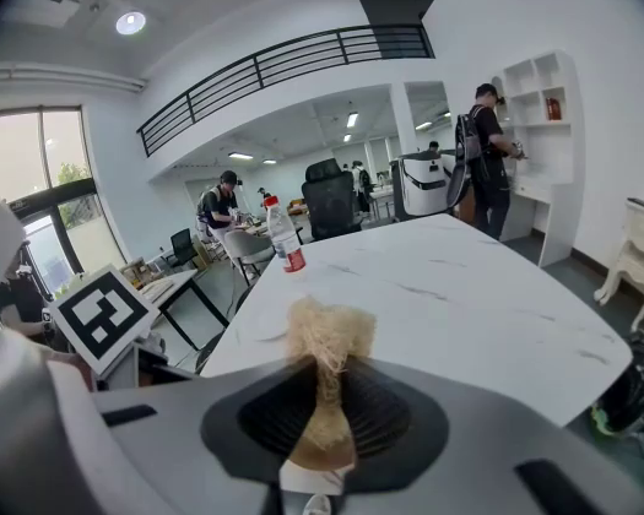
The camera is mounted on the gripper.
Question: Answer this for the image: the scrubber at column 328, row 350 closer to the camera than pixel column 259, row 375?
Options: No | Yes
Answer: No

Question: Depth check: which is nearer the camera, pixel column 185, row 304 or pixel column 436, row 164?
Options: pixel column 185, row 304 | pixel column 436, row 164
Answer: pixel column 436, row 164

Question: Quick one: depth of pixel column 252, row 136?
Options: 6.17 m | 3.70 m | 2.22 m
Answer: 3.70 m

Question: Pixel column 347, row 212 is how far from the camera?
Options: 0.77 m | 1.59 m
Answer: 1.59 m

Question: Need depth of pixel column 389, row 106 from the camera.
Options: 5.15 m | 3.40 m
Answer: 3.40 m

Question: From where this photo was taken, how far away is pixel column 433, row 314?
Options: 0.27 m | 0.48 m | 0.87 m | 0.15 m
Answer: 0.27 m

